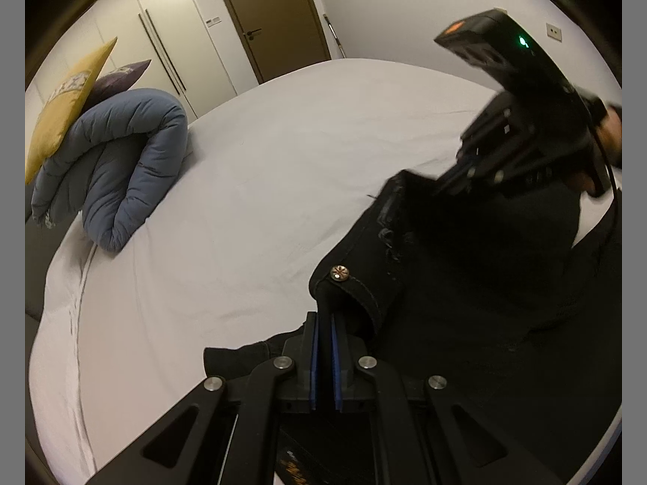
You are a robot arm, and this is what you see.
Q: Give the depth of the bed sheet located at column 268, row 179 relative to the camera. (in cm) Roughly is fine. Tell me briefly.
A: The bed sheet located at column 268, row 179 sits about 39 cm away.
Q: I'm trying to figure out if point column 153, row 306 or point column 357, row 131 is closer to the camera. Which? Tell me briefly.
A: Point column 153, row 306 is closer.
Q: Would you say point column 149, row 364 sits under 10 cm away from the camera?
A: Nope.
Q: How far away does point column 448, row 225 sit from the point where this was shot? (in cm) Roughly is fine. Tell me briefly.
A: I'd estimate 20 cm.
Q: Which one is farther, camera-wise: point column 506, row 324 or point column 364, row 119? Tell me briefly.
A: Point column 364, row 119 is further.
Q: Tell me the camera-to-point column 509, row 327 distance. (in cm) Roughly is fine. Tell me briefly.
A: It's about 15 cm away.
